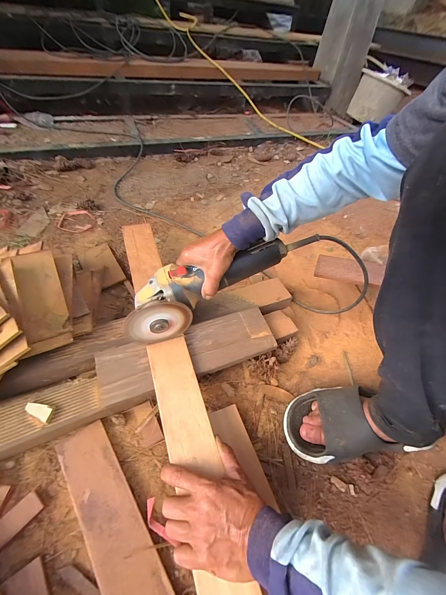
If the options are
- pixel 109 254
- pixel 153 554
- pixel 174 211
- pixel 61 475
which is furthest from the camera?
pixel 174 211

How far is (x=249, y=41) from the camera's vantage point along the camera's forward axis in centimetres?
135.0

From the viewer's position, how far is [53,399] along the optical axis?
379mm

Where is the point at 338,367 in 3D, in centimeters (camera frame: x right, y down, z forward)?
(23.4, 14.2, 50.3)

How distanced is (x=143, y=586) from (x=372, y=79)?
193.4 cm

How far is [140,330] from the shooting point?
0.381m

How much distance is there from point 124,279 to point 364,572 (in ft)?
1.877

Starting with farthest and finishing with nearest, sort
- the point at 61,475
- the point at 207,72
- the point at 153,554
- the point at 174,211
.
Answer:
the point at 207,72
the point at 174,211
the point at 61,475
the point at 153,554

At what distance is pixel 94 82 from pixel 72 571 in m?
1.453

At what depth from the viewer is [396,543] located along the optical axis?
34.7 centimetres

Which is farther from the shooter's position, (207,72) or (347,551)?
(207,72)

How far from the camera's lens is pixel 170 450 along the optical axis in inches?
13.11

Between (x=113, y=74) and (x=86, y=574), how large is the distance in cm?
149.3

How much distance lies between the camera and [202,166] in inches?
38.56

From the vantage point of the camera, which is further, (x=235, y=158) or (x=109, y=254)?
(x=235, y=158)

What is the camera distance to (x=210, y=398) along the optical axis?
0.435m

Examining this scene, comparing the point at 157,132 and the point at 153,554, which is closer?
the point at 153,554

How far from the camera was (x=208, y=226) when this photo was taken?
0.746 metres

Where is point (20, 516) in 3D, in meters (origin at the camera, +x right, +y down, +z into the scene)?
(-0.255, 0.276, 0.313)

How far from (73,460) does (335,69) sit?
188.9cm

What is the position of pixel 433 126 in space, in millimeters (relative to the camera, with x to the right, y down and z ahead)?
(188, -152, 221)

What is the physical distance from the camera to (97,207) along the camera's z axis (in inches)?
30.43

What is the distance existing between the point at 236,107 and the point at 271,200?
4.145 ft
